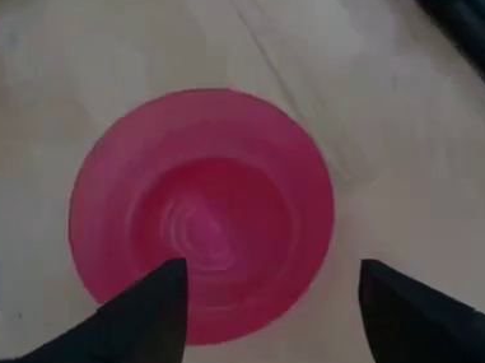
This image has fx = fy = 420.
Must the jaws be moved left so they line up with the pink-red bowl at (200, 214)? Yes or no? yes
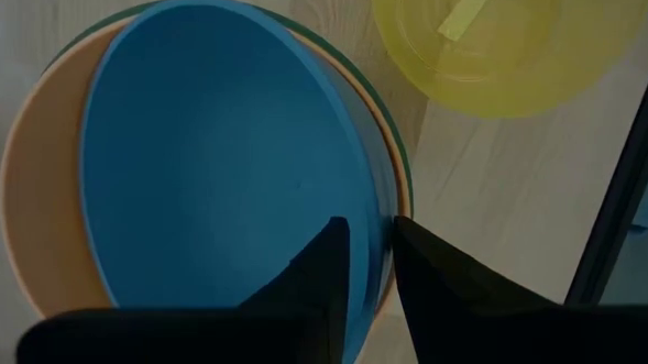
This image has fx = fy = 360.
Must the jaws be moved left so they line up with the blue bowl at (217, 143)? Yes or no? yes
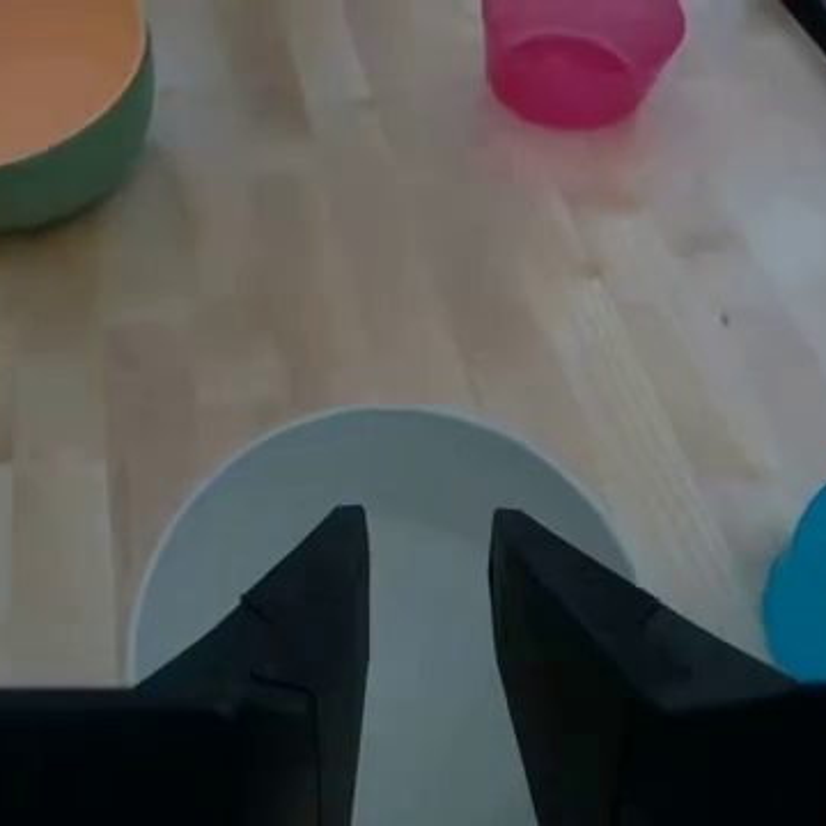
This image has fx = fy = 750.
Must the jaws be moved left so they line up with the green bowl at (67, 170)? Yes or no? yes
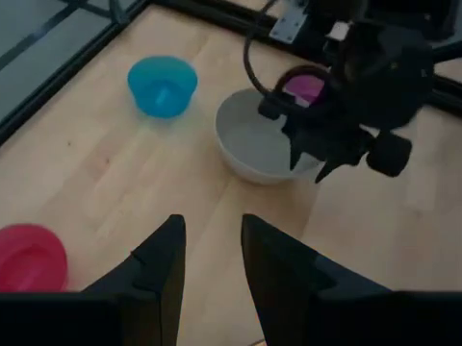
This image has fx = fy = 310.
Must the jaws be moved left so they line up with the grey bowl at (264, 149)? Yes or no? no
